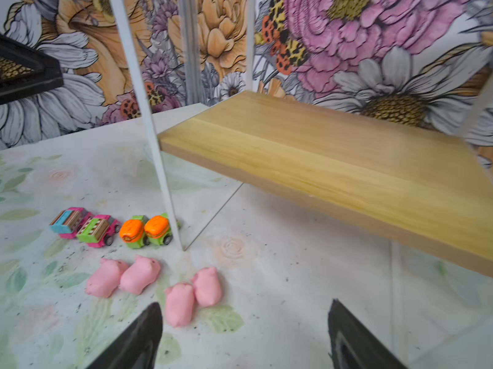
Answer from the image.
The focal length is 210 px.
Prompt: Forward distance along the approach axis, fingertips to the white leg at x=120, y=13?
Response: Depth-wise, along the approach, the white leg at x=120, y=13 lies in front of the fingers by 0.119 metres.

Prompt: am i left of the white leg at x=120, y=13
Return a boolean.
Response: False

